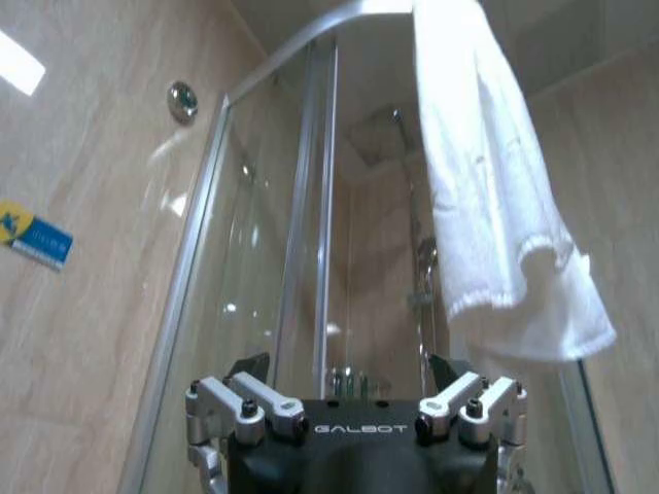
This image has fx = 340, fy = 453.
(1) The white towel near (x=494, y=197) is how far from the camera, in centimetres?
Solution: About 57.2 centimetres
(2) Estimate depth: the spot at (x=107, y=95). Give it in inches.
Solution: About 32.6 inches
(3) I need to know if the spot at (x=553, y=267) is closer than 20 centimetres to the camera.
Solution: No
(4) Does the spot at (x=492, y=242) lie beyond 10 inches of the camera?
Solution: Yes
